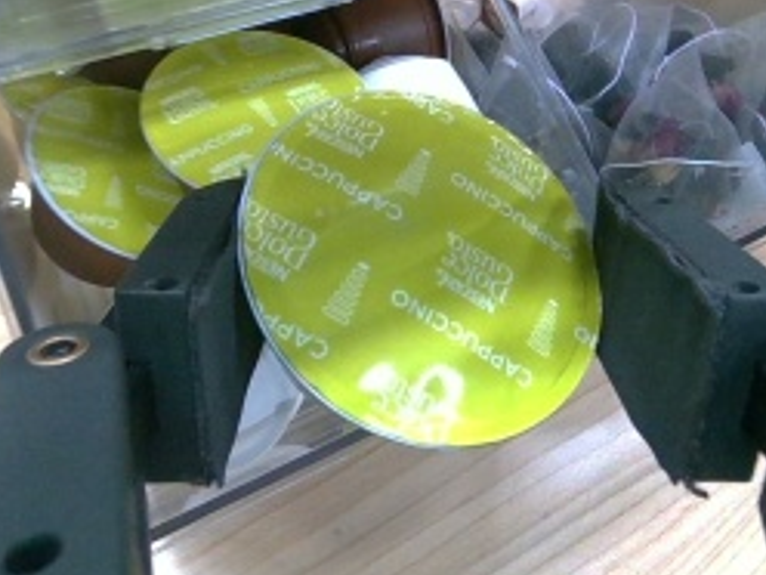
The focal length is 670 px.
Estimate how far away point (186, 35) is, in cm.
13.5
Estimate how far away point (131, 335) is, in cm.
7.2
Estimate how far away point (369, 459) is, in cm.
20.7
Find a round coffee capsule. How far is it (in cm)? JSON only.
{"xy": [418, 248], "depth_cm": 8.2}
